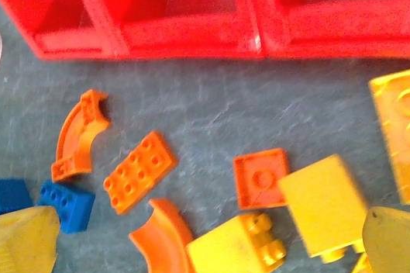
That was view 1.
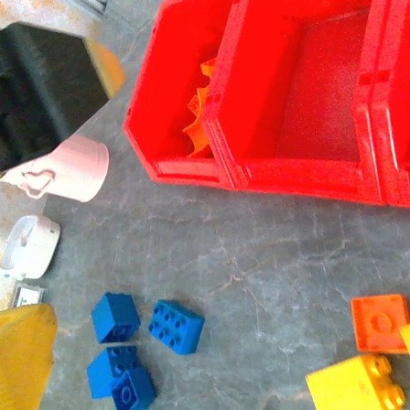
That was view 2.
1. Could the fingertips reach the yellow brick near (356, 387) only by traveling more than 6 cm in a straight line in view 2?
Yes
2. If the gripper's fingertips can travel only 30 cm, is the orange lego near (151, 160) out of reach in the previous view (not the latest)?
No
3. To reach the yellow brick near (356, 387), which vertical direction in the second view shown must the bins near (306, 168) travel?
Down
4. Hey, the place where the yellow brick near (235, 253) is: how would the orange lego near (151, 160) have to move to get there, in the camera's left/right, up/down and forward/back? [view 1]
Right by 5.7 cm; down by 3.8 cm; back by 6.5 cm
